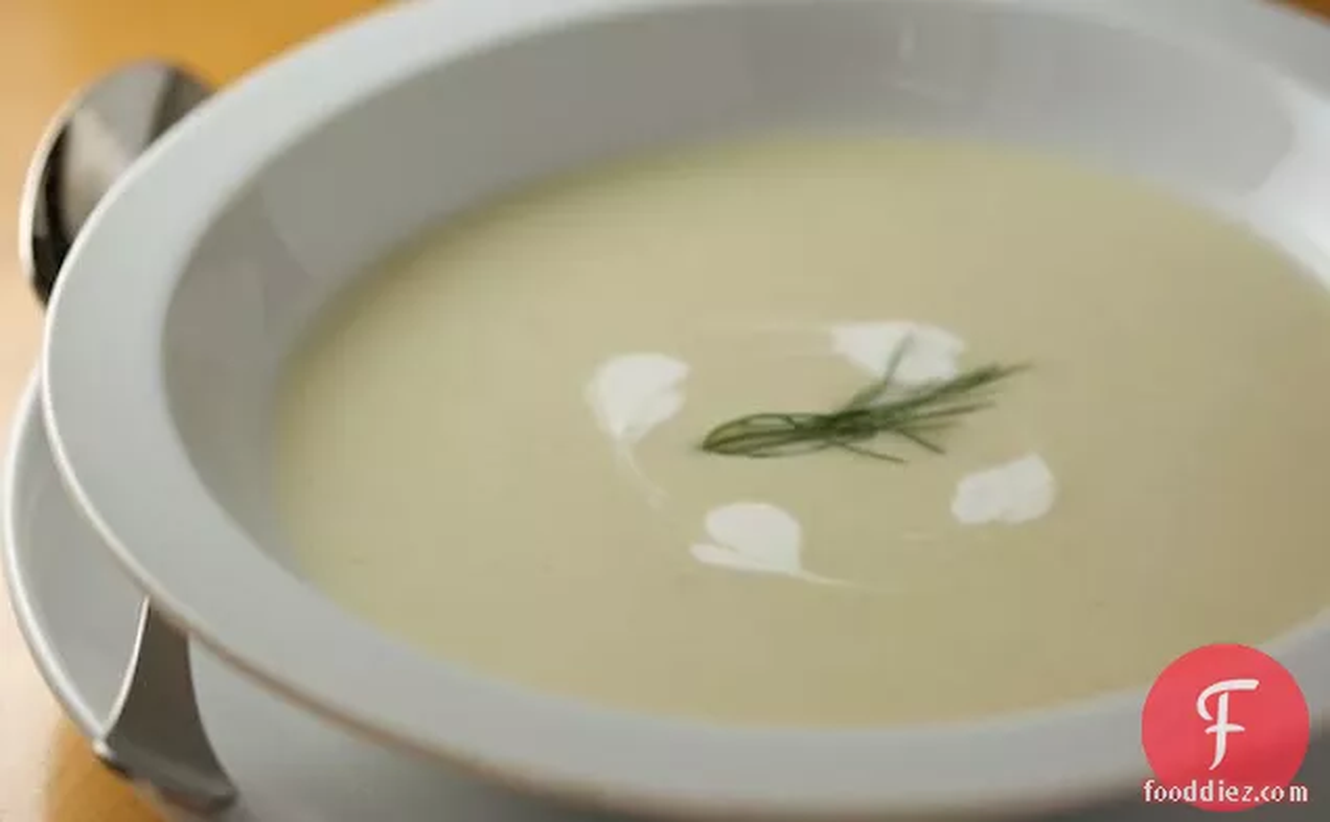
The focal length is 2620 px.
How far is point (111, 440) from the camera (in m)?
0.37
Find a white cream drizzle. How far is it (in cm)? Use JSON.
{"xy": [755, 542], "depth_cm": 39.7}
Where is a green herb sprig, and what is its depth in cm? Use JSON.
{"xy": [864, 419], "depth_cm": 42.1}
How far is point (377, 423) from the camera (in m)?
0.43
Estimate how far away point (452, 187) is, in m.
0.49
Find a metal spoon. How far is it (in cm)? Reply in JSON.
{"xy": [44, 243], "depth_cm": 47.7}
